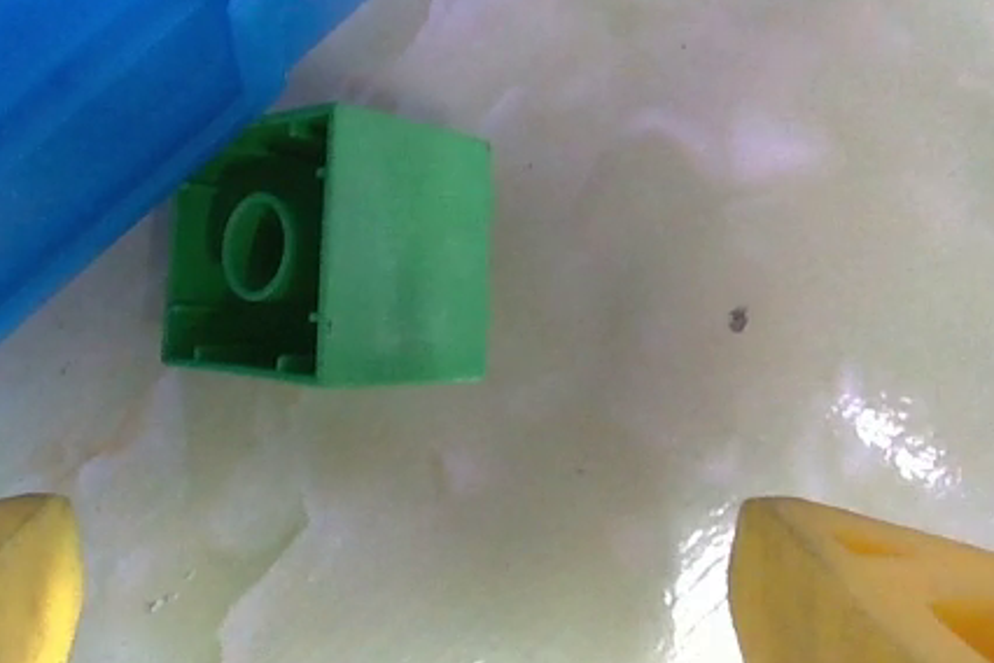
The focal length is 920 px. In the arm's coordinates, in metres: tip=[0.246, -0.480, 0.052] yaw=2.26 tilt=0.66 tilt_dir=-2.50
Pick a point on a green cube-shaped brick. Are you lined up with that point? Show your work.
Green cube-shaped brick: pixel (332, 234)
Where the gripper would land, going straight down: (395, 446)
Error right in the picture ≈ -0.008 m
Error up in the picture ≈ 0.026 m
Picture right, in the arm's axes = (cos(yaw), sin(yaw)) = (cos(2.26), sin(2.26)) = (-0.636, 0.772)
Picture up, in the arm's axes = (-sin(yaw), cos(yaw)) = (-0.772, -0.636)
Move = error right × picture right + error up × picture up = -0.008 × (-0.636, 0.772) + 0.026 × (-0.772, -0.636) = (-0.015, -0.023) m
New position = tip + move = (0.246, -0.480) + (-0.015, -0.023) = (0.231, -0.503) m
Distance to move = √((-0.015)² + (-0.023)²) = 0.027 m
Lined up (within 0.02 m)? 0.027 ≥ 0.02, so no
